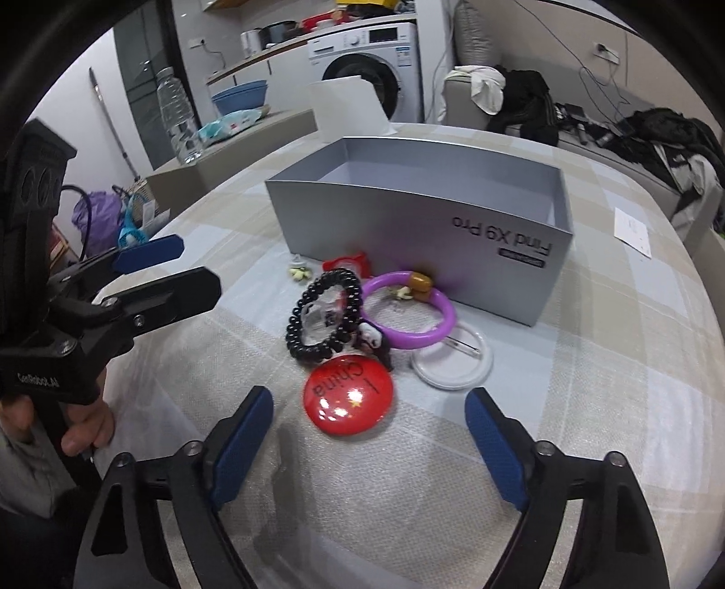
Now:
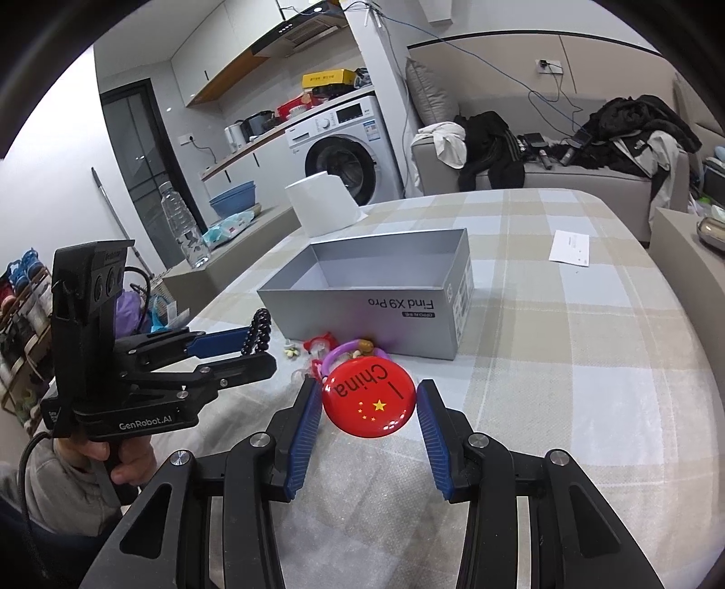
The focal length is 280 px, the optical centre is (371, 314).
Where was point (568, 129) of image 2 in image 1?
[611, 115]
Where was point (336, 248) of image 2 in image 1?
[377, 147]
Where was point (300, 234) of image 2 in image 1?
[315, 138]
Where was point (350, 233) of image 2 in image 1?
hidden
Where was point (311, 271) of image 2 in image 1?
[339, 170]
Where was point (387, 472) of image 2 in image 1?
[451, 483]
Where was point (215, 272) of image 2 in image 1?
[206, 169]
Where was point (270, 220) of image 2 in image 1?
[280, 121]
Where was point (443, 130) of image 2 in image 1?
[483, 73]
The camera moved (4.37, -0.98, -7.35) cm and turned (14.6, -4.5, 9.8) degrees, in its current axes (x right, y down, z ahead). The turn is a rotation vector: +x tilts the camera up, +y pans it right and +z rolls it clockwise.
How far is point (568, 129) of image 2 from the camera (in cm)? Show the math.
Match in image 1: (611, 115)
Lens distortion: too large to triangulate
Depth ≈ 94.5 cm
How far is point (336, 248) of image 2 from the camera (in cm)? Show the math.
Match in image 1: (377, 147)
Lens distortion: too large to triangulate
Depth ≈ 30.5 cm
